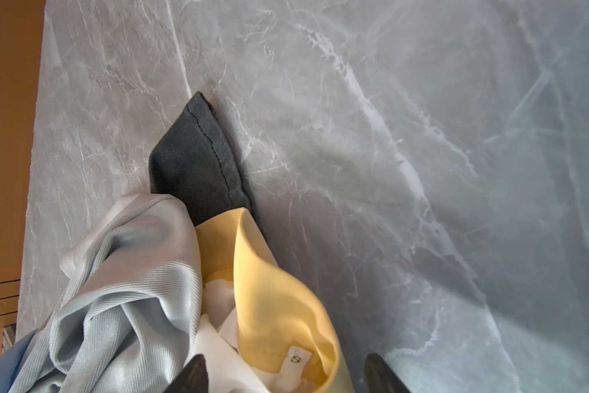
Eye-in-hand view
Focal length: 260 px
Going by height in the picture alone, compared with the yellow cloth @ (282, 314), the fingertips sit lower.
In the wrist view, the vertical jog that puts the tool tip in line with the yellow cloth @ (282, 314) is 0.7 cm up.
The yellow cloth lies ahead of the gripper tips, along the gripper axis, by 1.7 cm.
